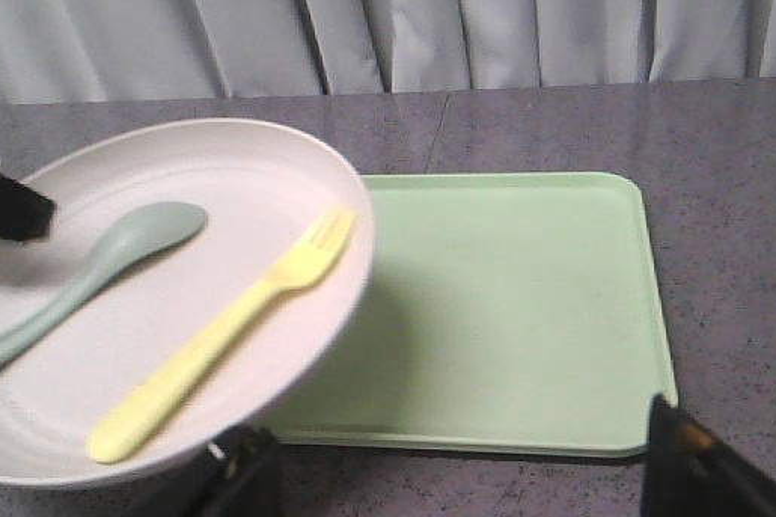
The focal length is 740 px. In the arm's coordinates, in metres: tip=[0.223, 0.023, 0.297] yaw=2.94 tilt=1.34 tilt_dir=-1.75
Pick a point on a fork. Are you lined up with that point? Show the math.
Fork: at (125, 427)
Going straight down, the gripper lands: below the image
Error right in the image ≈ -0.147 m
Error up in the image ≈ 0.139 m
Image right, in the arm's axes = (cos(yaw), sin(yaw)) = (cos(2.94), sin(2.94)) = (-0.980, 0.200)
Image up, in the arm's axes = (-sin(yaw), cos(yaw)) = (-0.200, -0.980)
Move = error right · image right + error up · image up = -0.147 · (-0.980, 0.200) + 0.139 · (-0.200, -0.980) = (0.116, -0.166) m
New position = tip + move = (0.223, 0.023) + (0.116, -0.166) = (0.339, -0.143) m
Length of the move = √(0.116² + (-0.166)²) = 0.203 m
Lined up (within 0.02 m)? 0.203 ≥ 0.02, so no
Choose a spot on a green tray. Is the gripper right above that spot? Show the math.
Green tray: at (504, 332)
Going straight down, the gripper lands: below the image
Error right in the image ≈ 0.011 m
Error up in the image ≈ 0.259 m
Image right, in the arm's axes = (cos(yaw), sin(yaw)) = (cos(2.94), sin(2.94)) = (-0.980, 0.200)
Image up, in the arm's axes = (-sin(yaw), cos(yaw)) = (-0.200, -0.980)
Move = error right · image right + error up · image up = 0.011 · (-0.980, 0.200) + 0.259 · (-0.200, -0.980) = (-0.063, -0.252) m
New position = tip + move = (0.223, 0.023) + (-0.063, -0.252) = (0.160, -0.229) m
Length of the move = √((-0.063)² + (-0.252)²) = 0.260 m
Lined up (within 0.02 m)? 0.260 ≥ 0.02, so no
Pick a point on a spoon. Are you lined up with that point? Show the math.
Spoon: at (155, 226)
Going straight down, the gripper lands: below the image
Error right in the image ≈ -0.167 m
Error up in the image ≈ 0.266 m
Image right, in the arm's axes = (cos(yaw), sin(yaw)) = (cos(2.94), sin(2.94)) = (-0.980, 0.200)
Image up, in the arm's axes = (-sin(yaw), cos(yaw)) = (-0.200, -0.980)
Move = error right · image right + error up · image up = -0.167 · (-0.980, 0.200) + 0.266 · (-0.200, -0.980) = (0.110, -0.294) m
New position = tip + move = (0.223, 0.023) + (0.110, -0.294) = (0.333, -0.271) m
Length of the move = √(0.110² + (-0.294)²) = 0.314 m
Lined up (within 0.02 m)? 0.314 ≥ 0.02, so no
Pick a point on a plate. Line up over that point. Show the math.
Plate: at (262, 178)
Going straight down, the gripper lands: below the image
Error right in the image ≈ -0.114 m
Error up in the image ≈ 0.299 m
Image right, in the arm's axes = (cos(yaw), sin(yaw)) = (cos(2.94), sin(2.94)) = (-0.980, 0.200)
Image up, in the arm's axes = (-sin(yaw), cos(yaw)) = (-0.200, -0.980)
Move = error right · image right + error up · image up = -0.114 · (-0.980, 0.200) + 0.299 · (-0.200, -0.980) = (0.052, -0.316) m
New position = tip + move = (0.223, 0.023) + (0.052, -0.316) = (0.275, -0.293) m
Length of the move = √(0.052² + (-0.316)²) = 0.320 m
Lined up already (within 0.02 m)? 0.320 ≥ 0.02, so no
